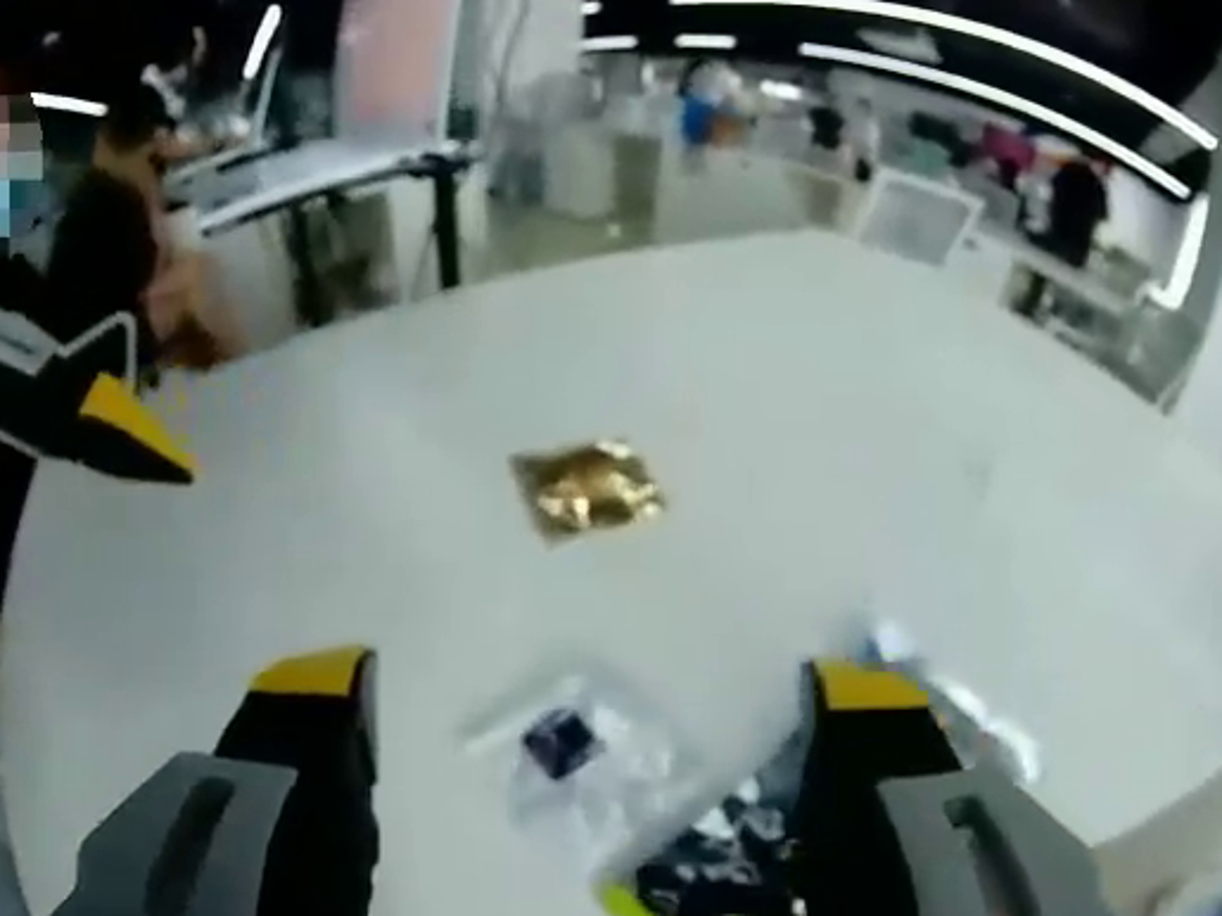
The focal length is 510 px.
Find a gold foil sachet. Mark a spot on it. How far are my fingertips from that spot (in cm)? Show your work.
Where the fingertips would meet: at (628, 635), depth ≈ 12.8 cm
Gold foil sachet: at (582, 487), depth ≈ 25.2 cm
Ahead = object depth - fingertip depth = 25.2 - 12.8 = 12.4 cm
Right of the fingertips ≈ -1.3 cm
Down from the fingertips ≈ -2.6 cm
Straight-line distance = √(ahead² + right² + down²) = √(12.4² + (-1.3)² + (-2.6)²) = 12.7 cm
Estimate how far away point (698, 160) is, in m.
2.298
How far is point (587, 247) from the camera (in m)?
2.707
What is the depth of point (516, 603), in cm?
19.6
